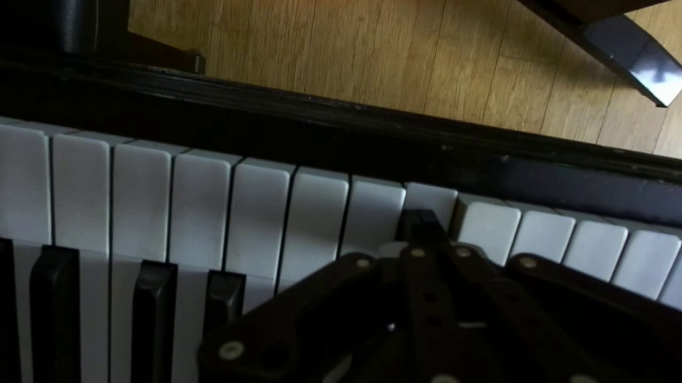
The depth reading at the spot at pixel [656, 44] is 0.719 m.
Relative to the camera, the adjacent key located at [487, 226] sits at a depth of 0.160 m.
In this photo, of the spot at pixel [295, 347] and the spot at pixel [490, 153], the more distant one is the spot at pixel [490, 153].
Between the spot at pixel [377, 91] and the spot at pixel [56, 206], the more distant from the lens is the spot at pixel [377, 91].
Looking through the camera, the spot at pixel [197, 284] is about 0.167 m away.
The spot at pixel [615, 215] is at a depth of 0.179 m.
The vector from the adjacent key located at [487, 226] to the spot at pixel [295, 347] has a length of 0.102 m.
